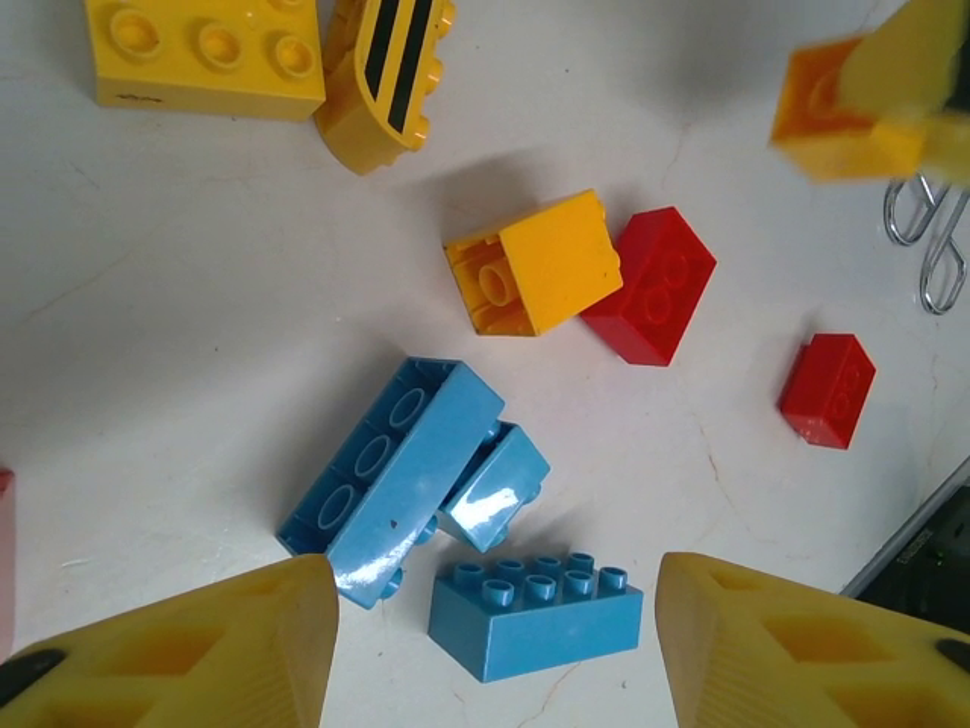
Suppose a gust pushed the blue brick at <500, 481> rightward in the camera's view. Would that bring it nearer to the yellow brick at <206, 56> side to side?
no

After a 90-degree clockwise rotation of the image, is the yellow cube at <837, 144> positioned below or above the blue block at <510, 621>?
below

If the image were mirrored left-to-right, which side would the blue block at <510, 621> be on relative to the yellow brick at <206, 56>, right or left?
left

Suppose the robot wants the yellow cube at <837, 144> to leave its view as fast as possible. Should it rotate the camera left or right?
left

